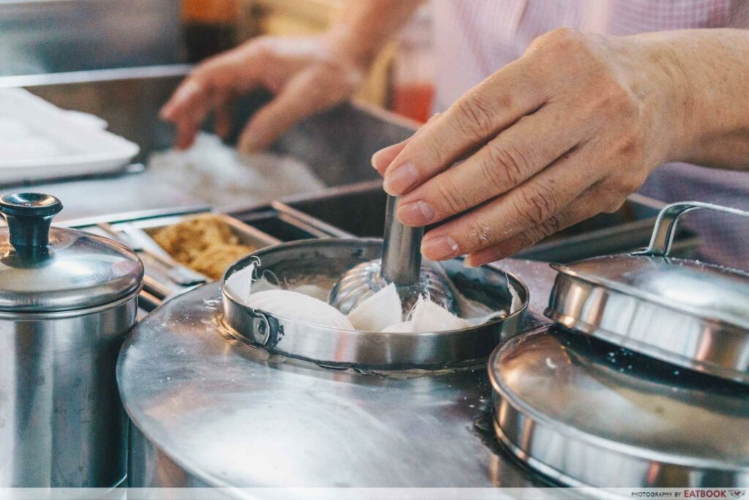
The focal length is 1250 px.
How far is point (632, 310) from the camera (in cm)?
56.9
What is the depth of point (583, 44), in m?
0.657
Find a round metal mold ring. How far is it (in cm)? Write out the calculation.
Pixel: (368, 342)
Edges: (224, 299), (521, 326)
Size in the image = √((521 - 224)² + (326 - 299)²) = 298 px
Real size ≈ 15.2 cm
Depth = focal length · real size / size in the image = 1250 · 15.2 / 298 = 63.8 cm
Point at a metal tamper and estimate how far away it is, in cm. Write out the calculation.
Pixel: (396, 271)
Edges: (336, 283), (440, 266)
Size in the image = √((440 - 336)² + (283 - 266)²) = 105 px
Real size ≈ 5.8 cm
Depth = focal length · real size / size in the image = 1250 · 5.8 / 105 = 69.0 cm
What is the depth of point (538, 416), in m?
0.542
